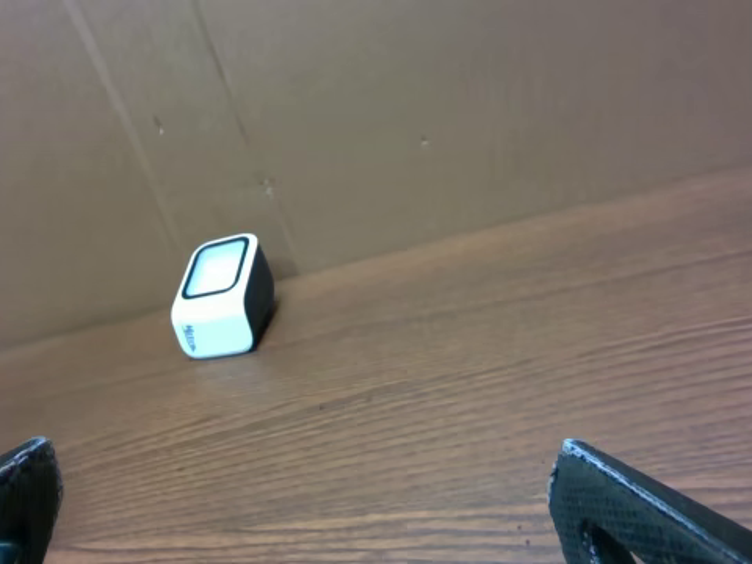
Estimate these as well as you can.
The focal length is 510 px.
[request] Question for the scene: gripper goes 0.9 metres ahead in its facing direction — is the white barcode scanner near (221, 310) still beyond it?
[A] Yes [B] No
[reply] [B]
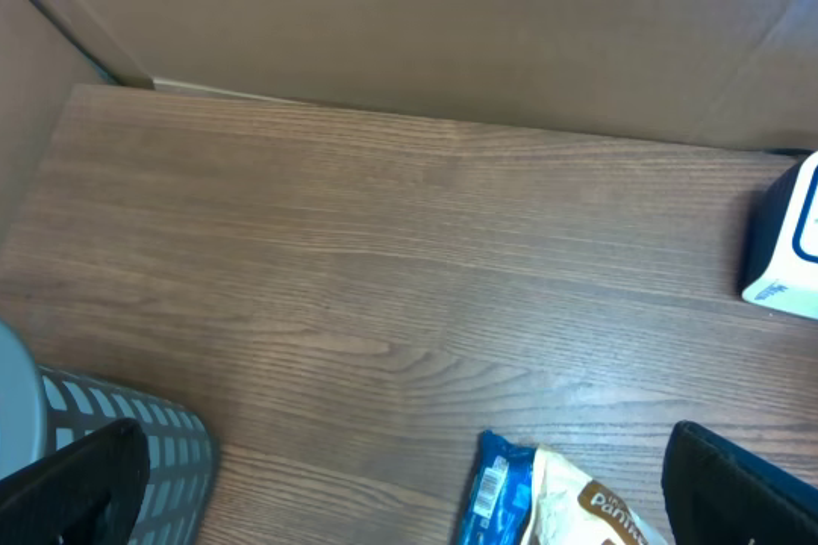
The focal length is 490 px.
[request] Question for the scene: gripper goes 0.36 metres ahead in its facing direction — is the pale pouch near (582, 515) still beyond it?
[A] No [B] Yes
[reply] [A]
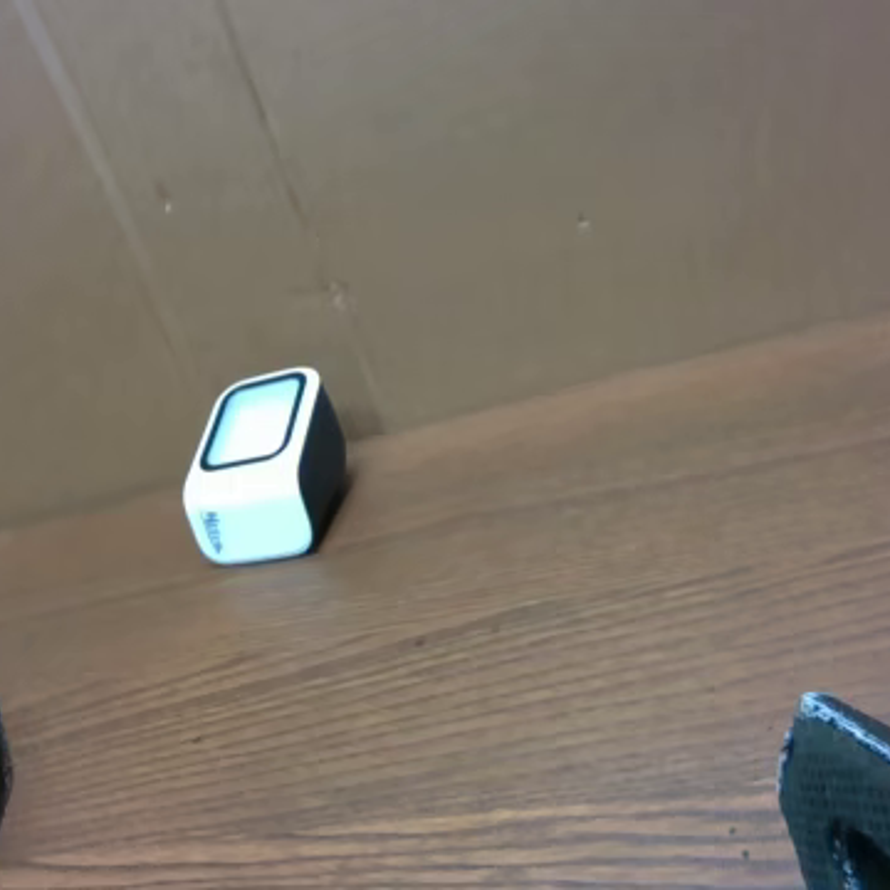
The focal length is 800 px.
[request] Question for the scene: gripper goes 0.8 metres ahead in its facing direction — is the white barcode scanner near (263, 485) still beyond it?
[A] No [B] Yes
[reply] [A]
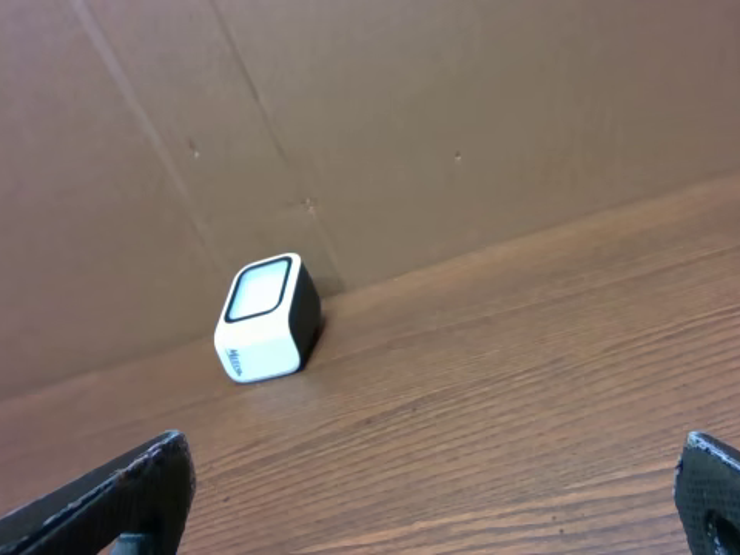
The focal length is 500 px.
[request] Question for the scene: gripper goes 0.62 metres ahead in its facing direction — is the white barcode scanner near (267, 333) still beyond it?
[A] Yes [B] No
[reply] [B]
